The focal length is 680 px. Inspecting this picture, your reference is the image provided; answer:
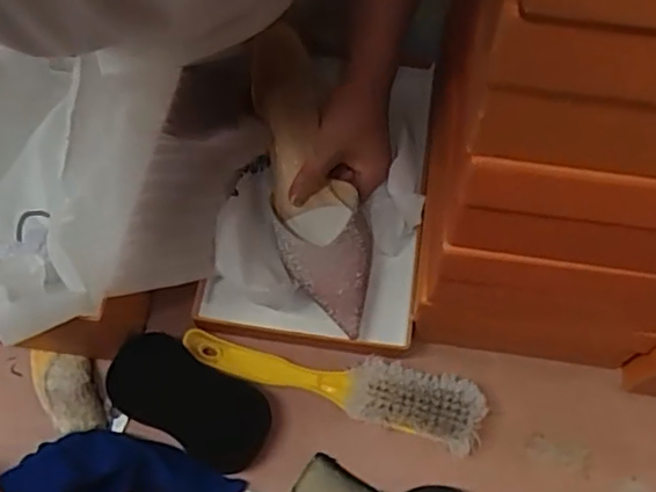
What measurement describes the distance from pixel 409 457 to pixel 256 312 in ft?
0.54

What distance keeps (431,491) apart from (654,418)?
193 mm

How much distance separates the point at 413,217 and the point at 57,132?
1.060 ft

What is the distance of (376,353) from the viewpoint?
53.6cm

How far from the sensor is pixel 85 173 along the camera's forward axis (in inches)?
19.90

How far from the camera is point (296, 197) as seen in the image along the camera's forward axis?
58.1 centimetres

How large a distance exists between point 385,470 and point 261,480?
9.3cm

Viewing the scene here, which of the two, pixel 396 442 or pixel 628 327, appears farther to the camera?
pixel 396 442

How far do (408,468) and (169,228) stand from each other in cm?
25.3

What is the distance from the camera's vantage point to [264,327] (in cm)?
55.3

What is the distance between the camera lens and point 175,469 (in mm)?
483

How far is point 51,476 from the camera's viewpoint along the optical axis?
454 mm

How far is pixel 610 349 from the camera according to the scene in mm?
503

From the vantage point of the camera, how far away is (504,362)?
546 millimetres

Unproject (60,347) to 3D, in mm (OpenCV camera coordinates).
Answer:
(-206, 78, 522)

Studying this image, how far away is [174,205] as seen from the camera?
50.6cm

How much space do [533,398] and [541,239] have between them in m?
0.21

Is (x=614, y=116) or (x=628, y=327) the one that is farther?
(x=628, y=327)

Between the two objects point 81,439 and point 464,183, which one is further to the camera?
point 81,439

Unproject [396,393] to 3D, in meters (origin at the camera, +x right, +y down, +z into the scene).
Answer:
(0.051, 0.110, 0.503)

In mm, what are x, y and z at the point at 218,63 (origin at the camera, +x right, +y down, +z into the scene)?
(-95, -158, 586)

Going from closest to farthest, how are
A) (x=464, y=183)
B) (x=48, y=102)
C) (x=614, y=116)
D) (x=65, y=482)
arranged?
(x=614, y=116), (x=464, y=183), (x=65, y=482), (x=48, y=102)

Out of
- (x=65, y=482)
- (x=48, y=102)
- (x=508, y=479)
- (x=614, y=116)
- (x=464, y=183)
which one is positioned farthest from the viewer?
(x=48, y=102)
